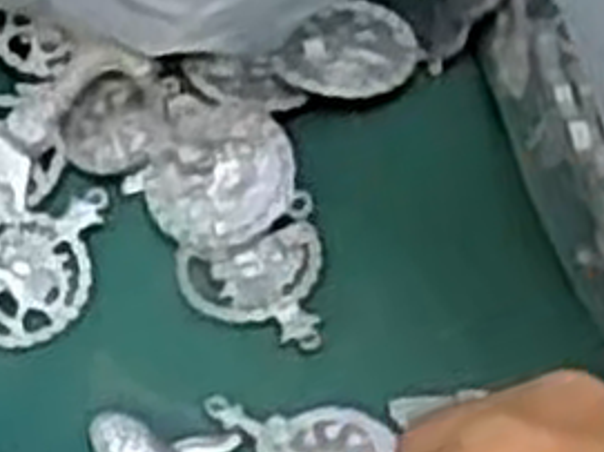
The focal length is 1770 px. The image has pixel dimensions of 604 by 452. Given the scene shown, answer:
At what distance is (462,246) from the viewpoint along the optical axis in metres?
0.42

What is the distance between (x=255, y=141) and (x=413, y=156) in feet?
0.13

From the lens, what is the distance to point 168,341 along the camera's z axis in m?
0.42

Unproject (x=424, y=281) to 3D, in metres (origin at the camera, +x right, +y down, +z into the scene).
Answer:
(0.029, 0.013, 0.418)

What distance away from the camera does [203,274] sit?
16.69 inches

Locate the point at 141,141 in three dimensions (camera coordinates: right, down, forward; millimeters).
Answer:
(-40, -21, 438)

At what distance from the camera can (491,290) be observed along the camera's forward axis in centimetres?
41.2

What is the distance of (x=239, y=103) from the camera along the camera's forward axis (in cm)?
43.9

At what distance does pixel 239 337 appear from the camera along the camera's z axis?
0.42m

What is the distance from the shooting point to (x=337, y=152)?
1.434ft

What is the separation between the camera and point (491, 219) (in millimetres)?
422

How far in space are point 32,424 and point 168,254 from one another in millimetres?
53

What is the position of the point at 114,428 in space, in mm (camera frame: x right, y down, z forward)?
(-42, 45, 392)

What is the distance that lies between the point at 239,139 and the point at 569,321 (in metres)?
0.09

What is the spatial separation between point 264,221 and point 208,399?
0.156 feet

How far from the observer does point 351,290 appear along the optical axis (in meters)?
0.42
